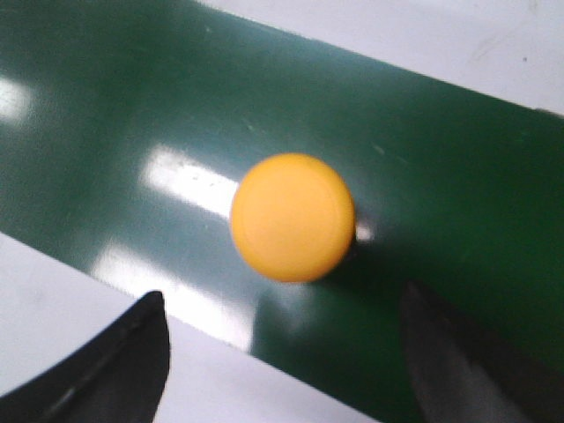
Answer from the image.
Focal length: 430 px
[request] Estimate the distance between the fingertips and the yellow button. Answer in mm.
[reply] 30 mm.
